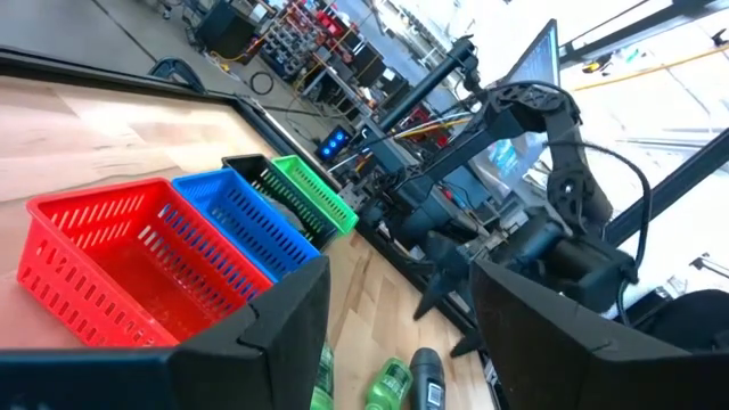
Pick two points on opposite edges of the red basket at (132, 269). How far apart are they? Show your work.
Physical size ≈ 12.4 cm
Edges: (69, 327), (189, 203)
Size in the image = √((189 − 69)² + (327 − 203)²) = 173 px
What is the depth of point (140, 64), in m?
2.462
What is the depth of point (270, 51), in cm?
417.6
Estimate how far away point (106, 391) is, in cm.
3.6
